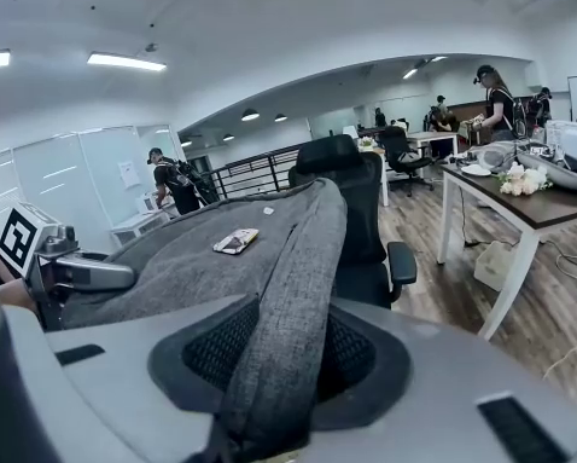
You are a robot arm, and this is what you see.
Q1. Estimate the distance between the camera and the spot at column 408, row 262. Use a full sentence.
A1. In this image, the depth of the spot at column 408, row 262 is roughly 0.57 meters.

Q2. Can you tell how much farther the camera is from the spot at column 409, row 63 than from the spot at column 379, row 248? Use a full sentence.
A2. The spot at column 409, row 63 is farther from the camera than the spot at column 379, row 248 by 2.33 meters.

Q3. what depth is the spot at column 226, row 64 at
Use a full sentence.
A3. From the viewpoint of this photo, the spot at column 226, row 64 is 2.63 meters away.

